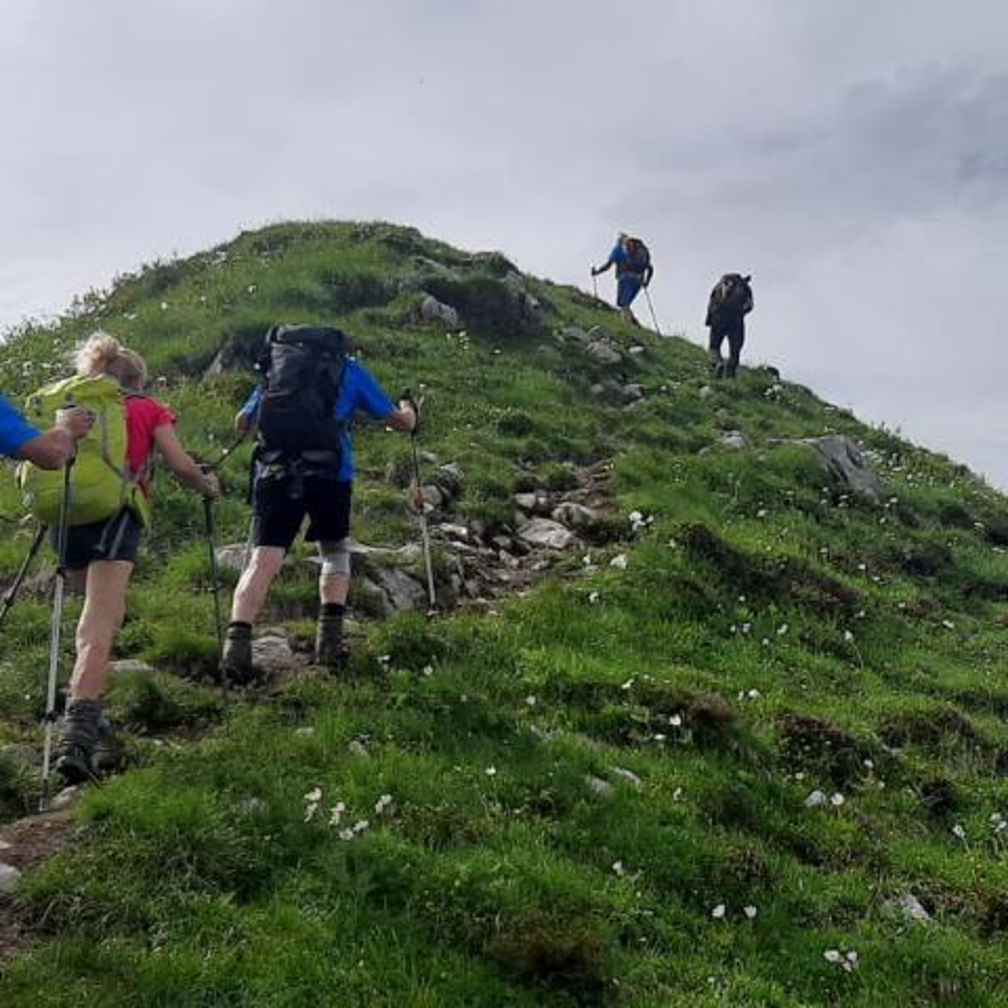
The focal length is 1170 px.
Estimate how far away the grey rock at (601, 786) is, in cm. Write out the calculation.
Edges: (584, 778), (614, 793)
Physical size ≈ 23.1 cm
Size in pixels = √((614 − 584)² + (793 − 778)²) = 34 px
Depth = focal length × physical size ÷ size in pixels = 1170 × 23.1 ÷ 34 = 794.9 cm
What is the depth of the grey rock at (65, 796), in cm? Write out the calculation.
Edges: (48, 809), (81, 787)
Physical size ≈ 24.5 cm
Size in pixels = √((81 − 48)² + (809 − 787)²) = 40 px
Depth = focal length × physical size ÷ size in pixels = 1170 × 24.5 ÷ 40 = 716.6 cm
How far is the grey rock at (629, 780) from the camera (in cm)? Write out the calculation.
Edges: (613, 767), (642, 788)
Physical size ≈ 26.2 cm
Size in pixels = √((642 − 613)² + (788 − 767)²) = 36 px
Depth = focal length × physical size ÷ size in pixels = 1170 × 26.2 ÷ 36 = 851.5 cm
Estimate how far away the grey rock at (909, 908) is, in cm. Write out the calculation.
Edges: (893, 895), (926, 924)
Physical size ≈ 28.9 cm
Size in pixels = √((926 − 893)² + (924 − 895)²) = 44 px
Depth = focal length × physical size ÷ size in pixels = 1170 × 28.9 ÷ 44 = 768.5 cm
